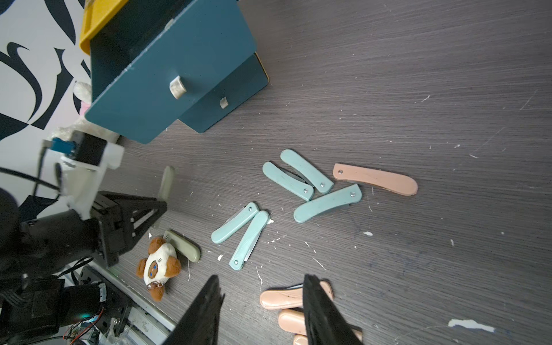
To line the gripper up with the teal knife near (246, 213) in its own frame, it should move 3.7 cm left and 11.2 cm down.
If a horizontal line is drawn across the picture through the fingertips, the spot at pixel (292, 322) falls below it.
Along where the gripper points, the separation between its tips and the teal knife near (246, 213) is 19.8 cm.
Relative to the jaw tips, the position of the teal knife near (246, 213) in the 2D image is higher.
